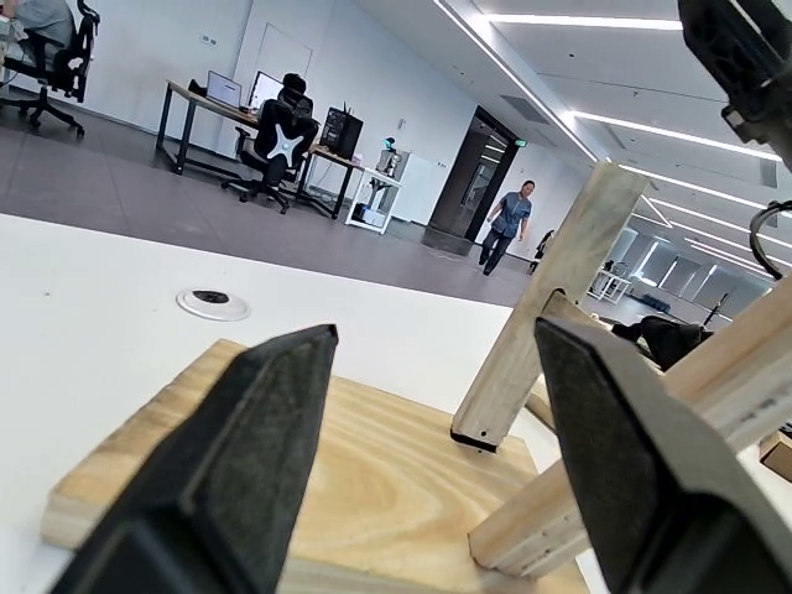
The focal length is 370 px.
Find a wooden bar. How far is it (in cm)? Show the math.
Location: (603, 207)
Edges: (471, 442), (623, 169)
Apparent size = sqrt((623 - 471)^2 + (442 - 169)^2) = 312 px
True size ≈ 20.8 cm
Depth = focal length * true size / apparent size = 370 * 20.8 / 312 = 24.7 cm
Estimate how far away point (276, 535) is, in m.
0.068
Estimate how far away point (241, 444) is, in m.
0.059
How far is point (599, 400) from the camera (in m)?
0.066
